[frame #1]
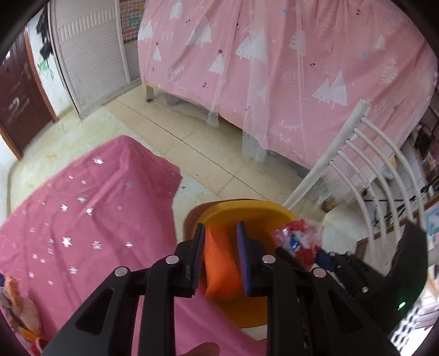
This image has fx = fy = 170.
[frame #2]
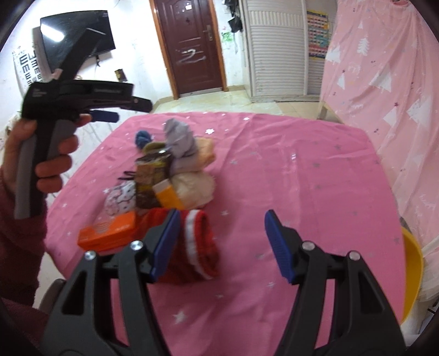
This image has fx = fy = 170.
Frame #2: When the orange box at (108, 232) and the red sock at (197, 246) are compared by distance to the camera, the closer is the red sock.
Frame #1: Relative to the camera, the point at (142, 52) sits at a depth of 1028 millimeters.
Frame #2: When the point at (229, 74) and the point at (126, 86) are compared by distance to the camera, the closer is the point at (126, 86).
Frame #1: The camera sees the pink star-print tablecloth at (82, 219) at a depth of 154 millimeters.
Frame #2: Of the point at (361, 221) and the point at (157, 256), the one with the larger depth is the point at (361, 221).
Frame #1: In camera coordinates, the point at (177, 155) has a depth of 1179 millimeters.
